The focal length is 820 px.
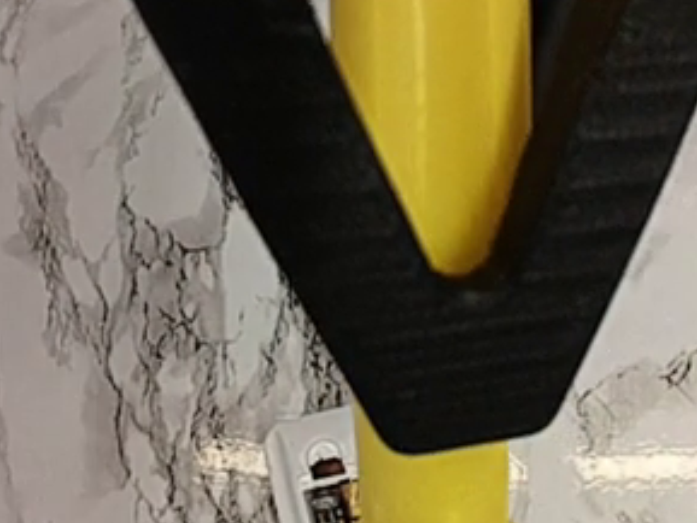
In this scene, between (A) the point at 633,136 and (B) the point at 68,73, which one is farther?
(B) the point at 68,73

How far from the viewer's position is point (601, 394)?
28.7 cm

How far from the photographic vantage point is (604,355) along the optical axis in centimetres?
29.0

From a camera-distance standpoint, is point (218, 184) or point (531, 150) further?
point (218, 184)

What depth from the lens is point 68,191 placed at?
0.368 m

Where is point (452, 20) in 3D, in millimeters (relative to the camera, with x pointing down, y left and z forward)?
(-18, -8, 58)

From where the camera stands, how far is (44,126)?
383 millimetres

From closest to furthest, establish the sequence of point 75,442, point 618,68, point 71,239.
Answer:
point 618,68
point 75,442
point 71,239

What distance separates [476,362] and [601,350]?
0.806ft

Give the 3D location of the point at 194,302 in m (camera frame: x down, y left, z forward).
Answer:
(0.018, 0.064, 0.337)

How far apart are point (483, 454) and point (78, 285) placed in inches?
12.20

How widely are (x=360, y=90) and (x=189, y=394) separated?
28.2 centimetres

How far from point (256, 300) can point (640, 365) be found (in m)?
0.152

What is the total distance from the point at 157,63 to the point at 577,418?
248 mm

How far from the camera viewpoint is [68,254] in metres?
0.359

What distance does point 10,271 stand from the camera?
36.5 cm

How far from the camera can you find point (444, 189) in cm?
6.1

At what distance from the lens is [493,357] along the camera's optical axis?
0.061 metres

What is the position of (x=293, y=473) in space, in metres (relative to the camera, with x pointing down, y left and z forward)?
(0.076, 0.020, 0.287)

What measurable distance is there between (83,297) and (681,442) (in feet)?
0.834

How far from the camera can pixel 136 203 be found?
358 millimetres

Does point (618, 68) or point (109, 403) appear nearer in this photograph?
point (618, 68)

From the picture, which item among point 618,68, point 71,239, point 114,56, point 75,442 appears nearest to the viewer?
point 618,68
